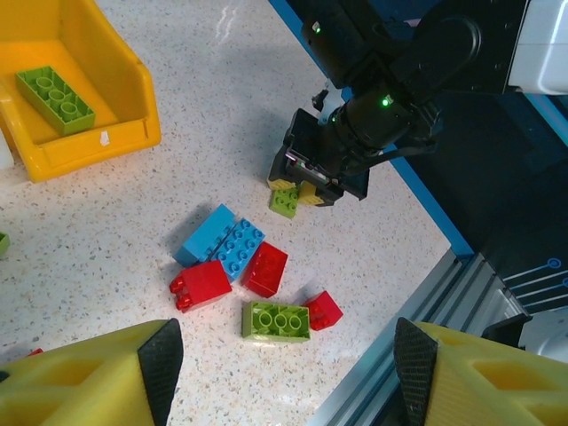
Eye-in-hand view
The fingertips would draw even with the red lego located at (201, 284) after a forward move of 6.6 in.
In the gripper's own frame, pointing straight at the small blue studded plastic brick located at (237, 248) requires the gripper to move down.
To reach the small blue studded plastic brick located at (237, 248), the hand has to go left.
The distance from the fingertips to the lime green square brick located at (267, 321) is 9.6 in.
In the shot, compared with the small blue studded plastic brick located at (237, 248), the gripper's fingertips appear lower.
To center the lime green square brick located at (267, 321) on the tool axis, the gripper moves 0.8 in left and 6.6 in down.
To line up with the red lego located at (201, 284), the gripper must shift left.
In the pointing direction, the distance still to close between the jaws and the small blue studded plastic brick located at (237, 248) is 8.7 in.
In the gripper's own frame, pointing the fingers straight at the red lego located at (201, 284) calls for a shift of 2.9 in left and 4.6 in down.
